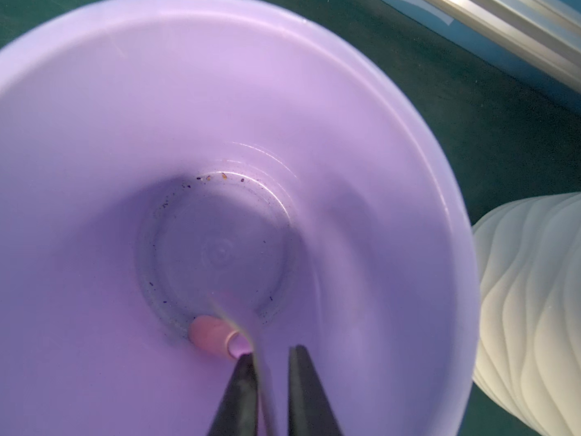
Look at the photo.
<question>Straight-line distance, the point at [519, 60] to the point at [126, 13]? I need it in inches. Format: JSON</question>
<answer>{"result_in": 15.7}</answer>
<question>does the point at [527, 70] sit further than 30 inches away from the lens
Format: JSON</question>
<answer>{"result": false}</answer>
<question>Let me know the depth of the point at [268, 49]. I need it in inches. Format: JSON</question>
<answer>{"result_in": 4.4}</answer>
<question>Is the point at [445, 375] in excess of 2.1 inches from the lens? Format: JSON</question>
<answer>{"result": true}</answer>
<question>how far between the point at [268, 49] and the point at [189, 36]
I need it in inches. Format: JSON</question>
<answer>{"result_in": 1.3}</answer>
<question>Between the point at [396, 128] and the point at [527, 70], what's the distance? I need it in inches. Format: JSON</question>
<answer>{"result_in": 12.9}</answer>
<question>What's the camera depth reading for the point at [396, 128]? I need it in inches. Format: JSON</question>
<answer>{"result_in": 4.8}</answer>
